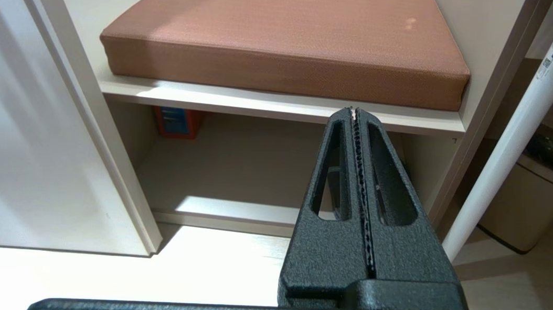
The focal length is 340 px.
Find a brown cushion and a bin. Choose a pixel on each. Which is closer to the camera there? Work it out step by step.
Brown cushion: pixel (287, 32), depth ≈ 65.5 cm
Bin: pixel (539, 189), depth ≈ 78.6 cm
Comparison: 65.5 < 78.6
Closer to the camera: brown cushion
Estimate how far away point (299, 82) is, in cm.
64.1
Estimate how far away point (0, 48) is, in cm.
47.1
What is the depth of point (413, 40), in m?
0.67
